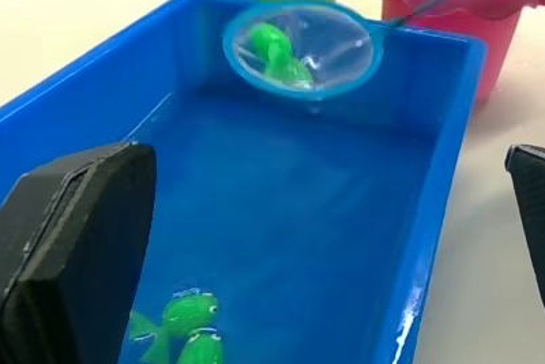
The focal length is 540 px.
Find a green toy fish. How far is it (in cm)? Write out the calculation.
Location: (192, 308)
Opposite edges: (140, 360), (192, 289)
Span in pixels = √((192 − 140)² + (360 − 289)²) = 88 px
Real span ≈ 3.6 cm
Depth = focal length × real span ÷ span in pixels = 540 × 3.6 ÷ 88 = 22.1 cm
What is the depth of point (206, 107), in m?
0.365
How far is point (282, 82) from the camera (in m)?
0.293
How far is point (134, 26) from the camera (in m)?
0.306
